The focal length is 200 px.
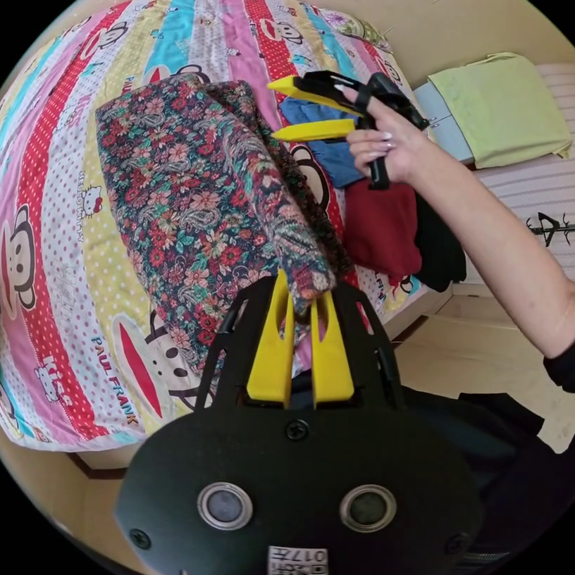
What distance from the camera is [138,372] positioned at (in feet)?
0.814

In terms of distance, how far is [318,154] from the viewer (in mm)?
351

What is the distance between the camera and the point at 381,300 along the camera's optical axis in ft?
1.433

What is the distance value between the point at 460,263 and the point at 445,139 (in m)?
1.218

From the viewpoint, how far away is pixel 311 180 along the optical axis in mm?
358

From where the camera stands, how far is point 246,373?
0.228 ft

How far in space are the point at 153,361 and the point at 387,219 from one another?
0.517 meters

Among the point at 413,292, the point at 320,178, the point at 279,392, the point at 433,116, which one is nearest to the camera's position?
the point at 279,392

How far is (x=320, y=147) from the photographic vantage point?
1.137ft

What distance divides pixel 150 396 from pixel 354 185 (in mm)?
559

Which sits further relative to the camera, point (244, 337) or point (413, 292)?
point (413, 292)

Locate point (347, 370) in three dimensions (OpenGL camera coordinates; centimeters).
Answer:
(2.2, -3.1, -6.9)

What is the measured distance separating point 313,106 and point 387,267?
40.1cm

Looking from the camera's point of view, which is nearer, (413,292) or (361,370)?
(361,370)

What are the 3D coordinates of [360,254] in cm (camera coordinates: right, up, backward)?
(14.9, 6.8, -38.6)

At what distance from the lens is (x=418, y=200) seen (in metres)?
0.416

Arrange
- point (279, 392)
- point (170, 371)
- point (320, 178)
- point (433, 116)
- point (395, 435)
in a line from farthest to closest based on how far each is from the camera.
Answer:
point (433, 116) > point (320, 178) > point (170, 371) > point (279, 392) > point (395, 435)

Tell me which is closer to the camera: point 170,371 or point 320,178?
point 170,371

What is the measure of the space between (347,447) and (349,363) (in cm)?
3.2

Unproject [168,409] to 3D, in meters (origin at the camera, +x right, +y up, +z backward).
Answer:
(-0.195, -0.198, -0.258)

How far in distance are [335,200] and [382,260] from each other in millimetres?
164

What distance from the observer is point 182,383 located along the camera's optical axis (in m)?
0.275

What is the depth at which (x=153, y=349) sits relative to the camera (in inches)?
10.27
